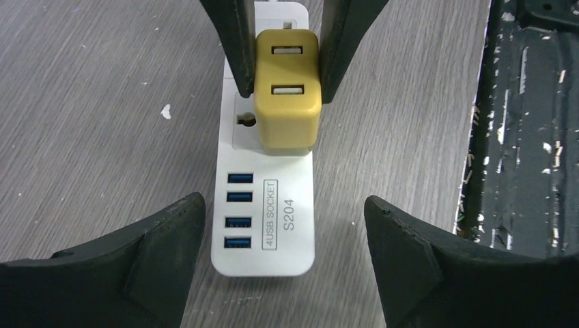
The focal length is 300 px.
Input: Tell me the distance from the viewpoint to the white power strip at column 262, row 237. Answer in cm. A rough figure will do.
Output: 14
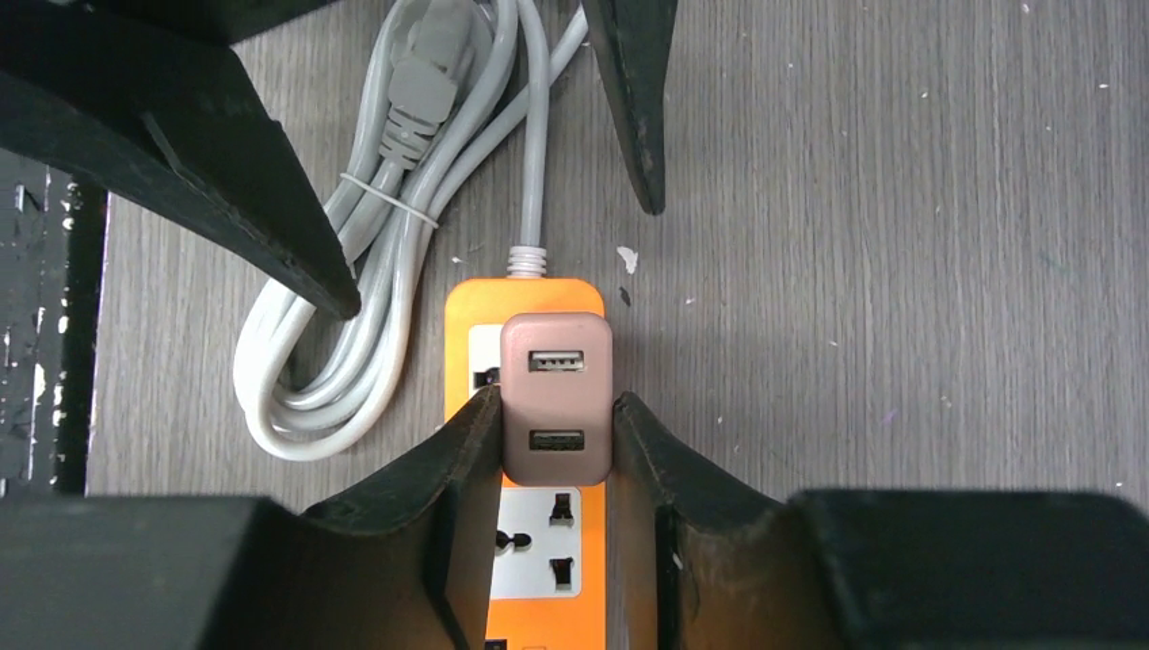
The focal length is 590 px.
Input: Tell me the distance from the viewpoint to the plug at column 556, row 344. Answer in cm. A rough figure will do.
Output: 13
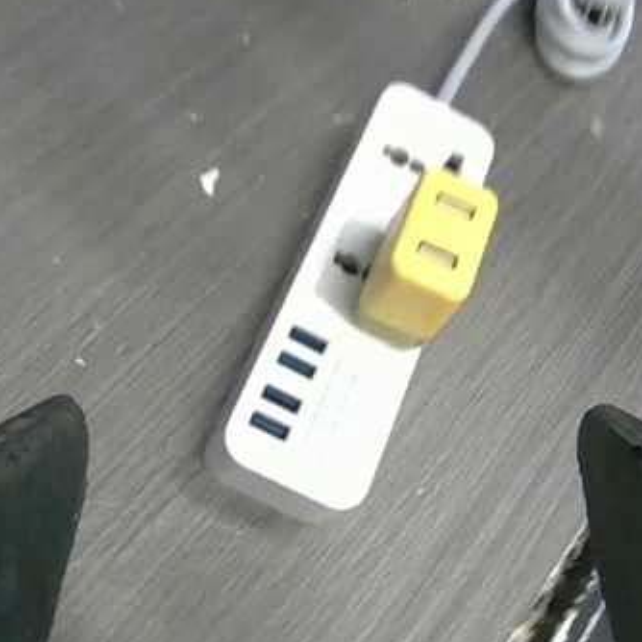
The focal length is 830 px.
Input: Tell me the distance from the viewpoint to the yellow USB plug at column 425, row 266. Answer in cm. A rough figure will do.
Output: 24
